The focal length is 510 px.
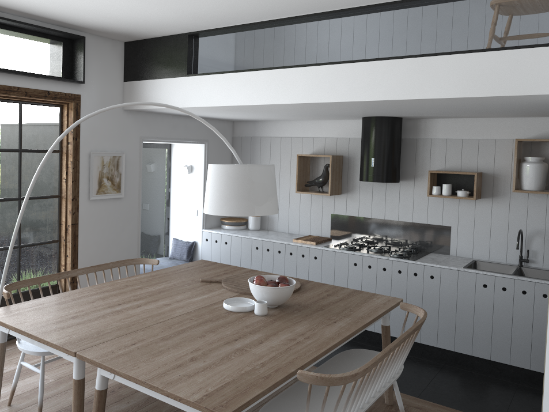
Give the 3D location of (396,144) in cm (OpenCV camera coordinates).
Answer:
(124, -64, 530)

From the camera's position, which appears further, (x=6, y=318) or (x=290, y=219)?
(x=290, y=219)

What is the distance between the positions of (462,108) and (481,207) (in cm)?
143

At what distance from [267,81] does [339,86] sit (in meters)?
0.66

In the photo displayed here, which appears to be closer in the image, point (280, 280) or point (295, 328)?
point (295, 328)

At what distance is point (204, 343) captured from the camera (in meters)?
2.69

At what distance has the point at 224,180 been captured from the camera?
9.34 feet

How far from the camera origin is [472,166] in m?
5.21

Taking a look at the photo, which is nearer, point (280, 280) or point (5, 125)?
point (280, 280)

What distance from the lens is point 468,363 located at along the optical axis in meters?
4.83

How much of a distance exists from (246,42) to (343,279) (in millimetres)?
2609

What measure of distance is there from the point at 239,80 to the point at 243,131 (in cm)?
235

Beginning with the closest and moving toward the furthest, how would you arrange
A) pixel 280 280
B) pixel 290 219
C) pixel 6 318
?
1. pixel 6 318
2. pixel 280 280
3. pixel 290 219

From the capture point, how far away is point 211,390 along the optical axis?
7.15 ft

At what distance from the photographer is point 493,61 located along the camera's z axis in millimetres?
3273

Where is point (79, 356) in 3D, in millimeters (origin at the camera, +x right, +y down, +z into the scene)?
(-945, 731, 2468)

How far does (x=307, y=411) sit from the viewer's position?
233cm

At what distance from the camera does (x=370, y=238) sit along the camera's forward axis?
19.1 ft

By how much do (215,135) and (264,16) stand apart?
2.59 metres

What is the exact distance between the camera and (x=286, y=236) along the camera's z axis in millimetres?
6148

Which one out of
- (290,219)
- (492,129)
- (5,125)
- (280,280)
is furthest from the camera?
(290,219)

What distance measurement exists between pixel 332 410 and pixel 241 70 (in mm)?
2807

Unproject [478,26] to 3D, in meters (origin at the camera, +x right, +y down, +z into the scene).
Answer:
(1.33, -1.18, 3.37)
